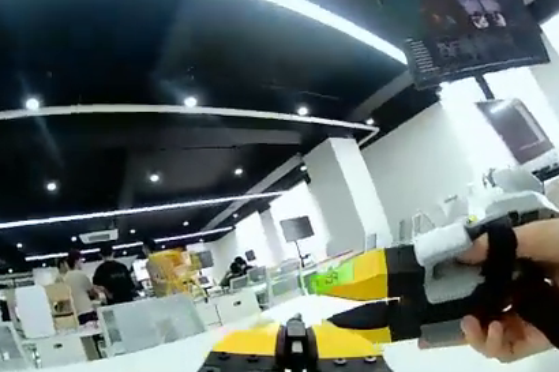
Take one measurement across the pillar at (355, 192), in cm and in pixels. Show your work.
Actual size ~ 101.4 cm
Edges: (318, 204), (376, 186)
Size in the image = sqrt((376 - 318)**2 + (204 - 186)**2) = 61 px
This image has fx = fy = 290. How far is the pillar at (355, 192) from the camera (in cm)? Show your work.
Distance = focal length * actual size / size in the image = 290 * 101.4 / 61 = 482.1 cm
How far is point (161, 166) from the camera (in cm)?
426.9
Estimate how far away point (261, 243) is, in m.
6.364
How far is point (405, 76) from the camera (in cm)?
387.6
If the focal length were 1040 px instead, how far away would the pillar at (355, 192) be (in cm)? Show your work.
Distance = focal length * actual size / size in the image = 1040 * 101.4 / 61 = 1728.8 cm
